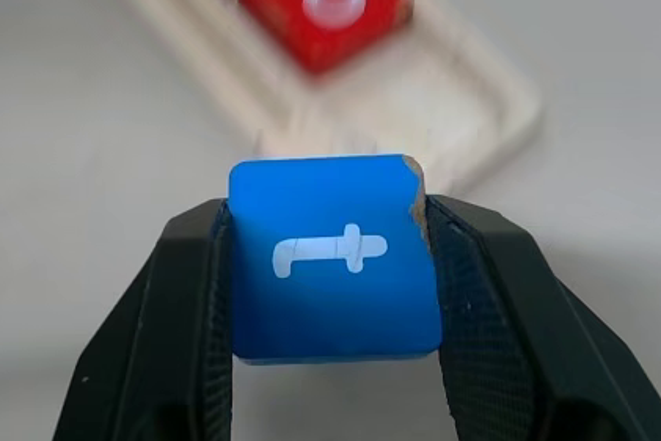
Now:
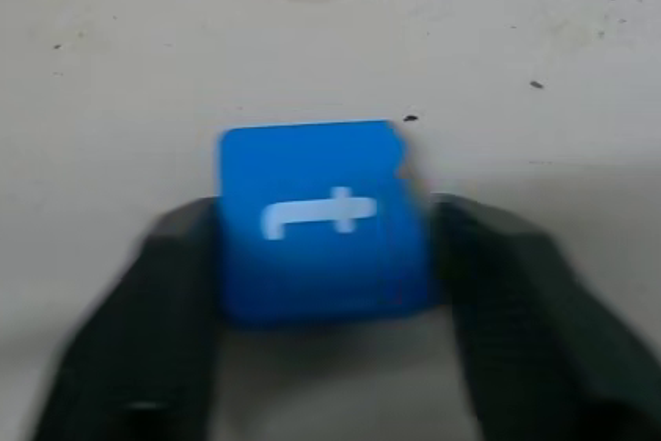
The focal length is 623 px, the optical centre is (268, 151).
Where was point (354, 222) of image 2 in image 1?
moved
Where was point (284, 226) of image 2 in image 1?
moved
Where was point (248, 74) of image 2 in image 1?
hidden
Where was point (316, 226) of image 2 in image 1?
moved
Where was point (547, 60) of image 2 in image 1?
hidden
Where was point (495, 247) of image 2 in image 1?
on the gripper
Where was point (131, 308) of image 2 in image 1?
on the gripper
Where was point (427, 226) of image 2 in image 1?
on the gripper
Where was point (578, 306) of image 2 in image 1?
on the gripper
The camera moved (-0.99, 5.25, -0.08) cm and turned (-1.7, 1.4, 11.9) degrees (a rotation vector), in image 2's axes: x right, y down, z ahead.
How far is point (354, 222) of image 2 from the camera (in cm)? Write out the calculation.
Same point in image 1: it moved, so can't triangulate
Depth ≈ 9.2 cm
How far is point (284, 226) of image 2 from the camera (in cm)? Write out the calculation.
Same point in image 1: it moved, so can't triangulate
Depth ≈ 9.2 cm
